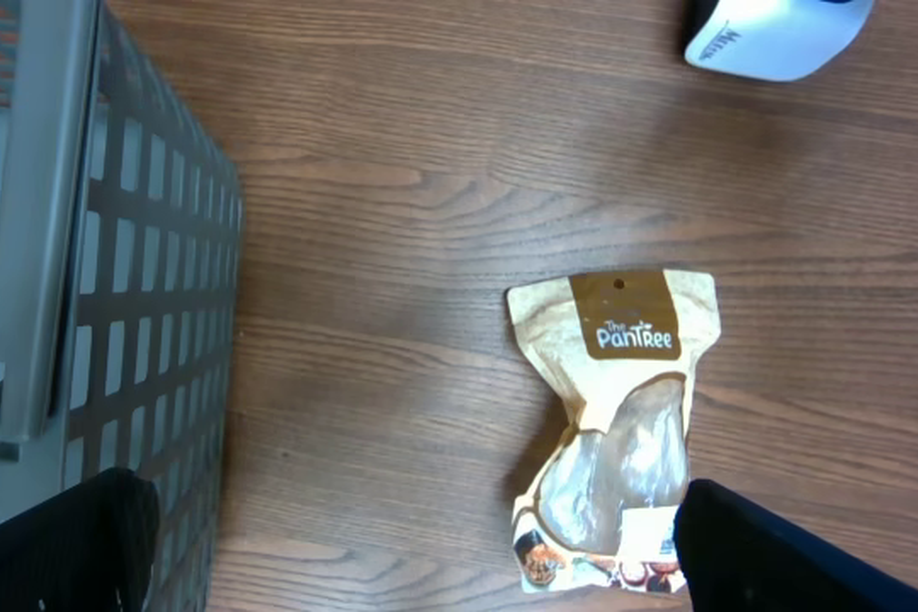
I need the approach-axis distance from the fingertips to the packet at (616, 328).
10.2 in more.

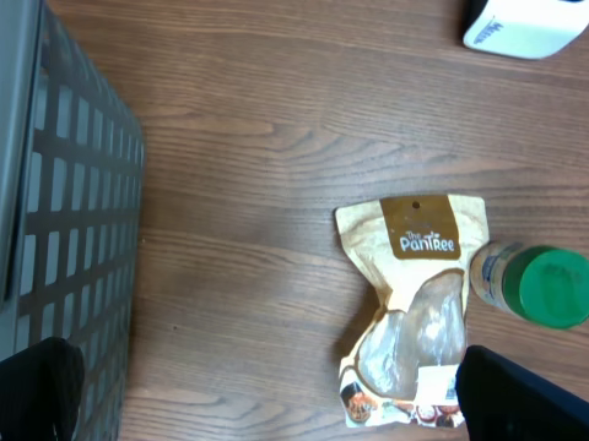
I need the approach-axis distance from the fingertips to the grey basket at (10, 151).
2.1 in more.

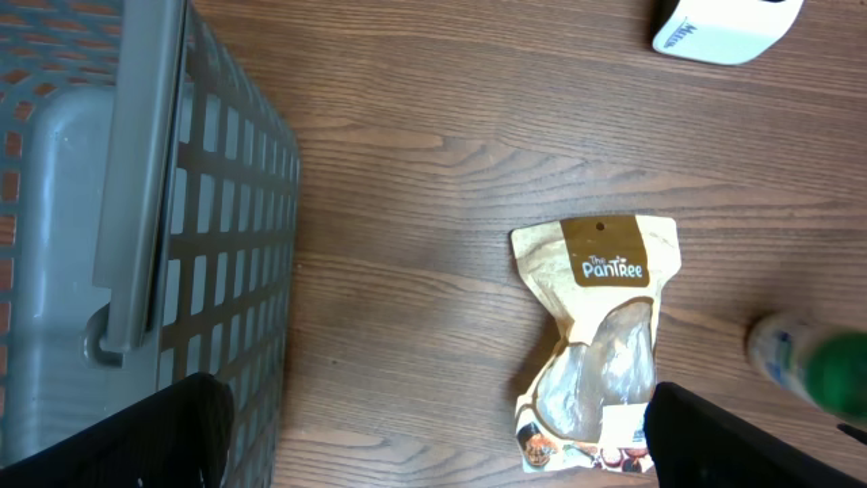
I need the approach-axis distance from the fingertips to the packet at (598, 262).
10.2 in more.

